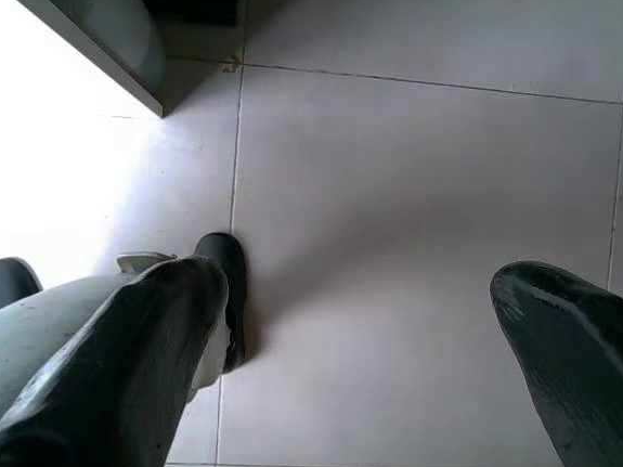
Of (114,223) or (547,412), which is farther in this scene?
(114,223)

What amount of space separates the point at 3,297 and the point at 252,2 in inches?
20.19

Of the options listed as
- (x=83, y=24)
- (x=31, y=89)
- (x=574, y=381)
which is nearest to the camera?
(x=574, y=381)

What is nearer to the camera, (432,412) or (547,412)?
(547,412)

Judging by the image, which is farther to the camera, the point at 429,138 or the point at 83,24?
the point at 429,138

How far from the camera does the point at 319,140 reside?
0.615 meters

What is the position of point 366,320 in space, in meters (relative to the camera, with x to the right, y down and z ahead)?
(0.080, 0.126, 0.633)

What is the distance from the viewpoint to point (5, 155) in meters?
0.594

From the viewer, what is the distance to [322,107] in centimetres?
61.3

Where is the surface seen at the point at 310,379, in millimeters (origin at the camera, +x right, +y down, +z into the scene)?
(-1, 213, 637)

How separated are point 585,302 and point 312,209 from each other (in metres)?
0.553

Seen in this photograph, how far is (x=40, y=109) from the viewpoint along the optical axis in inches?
23.27

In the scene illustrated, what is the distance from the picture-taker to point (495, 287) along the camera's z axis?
0.315 ft

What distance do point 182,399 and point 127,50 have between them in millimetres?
551

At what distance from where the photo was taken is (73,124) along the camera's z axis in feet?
1.952

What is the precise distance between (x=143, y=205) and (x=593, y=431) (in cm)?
61.1

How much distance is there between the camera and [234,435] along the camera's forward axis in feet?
2.092

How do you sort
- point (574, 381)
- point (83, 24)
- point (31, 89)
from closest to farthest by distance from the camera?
point (574, 381)
point (83, 24)
point (31, 89)

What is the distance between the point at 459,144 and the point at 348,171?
167 millimetres

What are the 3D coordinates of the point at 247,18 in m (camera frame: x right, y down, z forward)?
(-0.087, -0.294, 0.600)

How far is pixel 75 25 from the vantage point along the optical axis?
1.275 feet

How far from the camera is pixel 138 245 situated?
2.008 feet

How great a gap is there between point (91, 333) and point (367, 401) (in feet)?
2.085
